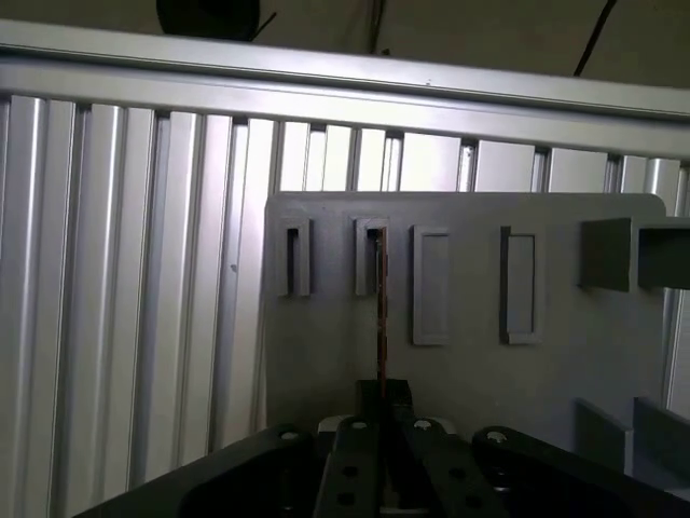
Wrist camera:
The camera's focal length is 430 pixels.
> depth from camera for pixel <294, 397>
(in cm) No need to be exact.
The depth is 21 centimetres.
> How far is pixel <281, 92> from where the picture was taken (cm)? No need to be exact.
Depth: 22 centimetres.
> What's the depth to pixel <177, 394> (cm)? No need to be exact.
It's 22 centimetres away.
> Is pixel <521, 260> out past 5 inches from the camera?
Yes
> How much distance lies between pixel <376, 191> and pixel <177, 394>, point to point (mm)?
~147 millimetres
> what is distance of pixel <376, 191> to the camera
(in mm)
Somewhere near 213 millimetres.
